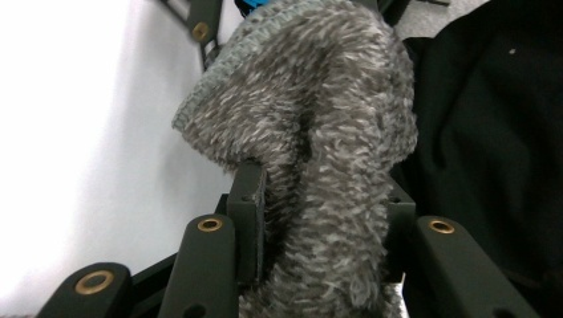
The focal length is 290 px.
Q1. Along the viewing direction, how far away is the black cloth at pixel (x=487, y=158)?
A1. Around 24.6 cm.

